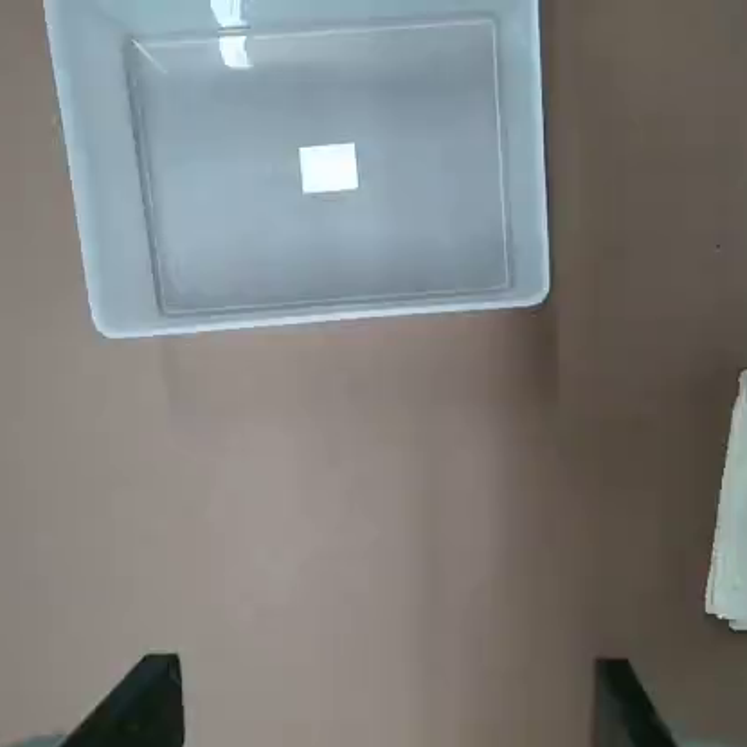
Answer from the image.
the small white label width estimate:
47 millimeters
